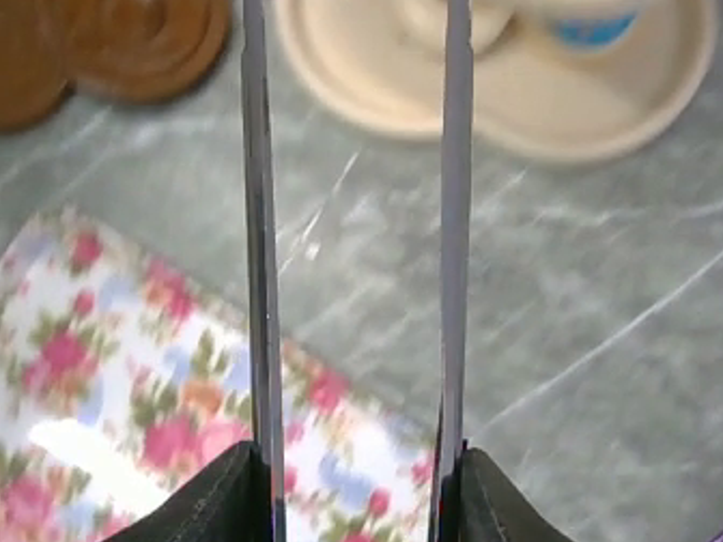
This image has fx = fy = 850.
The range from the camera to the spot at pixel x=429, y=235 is 48.8 centimeters.
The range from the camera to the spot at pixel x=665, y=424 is 45.9 centimeters.
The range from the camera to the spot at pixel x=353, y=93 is 49.6 centimeters.
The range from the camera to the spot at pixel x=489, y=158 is 49.4 centimeters.
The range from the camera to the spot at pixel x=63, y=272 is 49.5 centimeters.
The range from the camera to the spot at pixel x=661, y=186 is 48.4 centimeters.
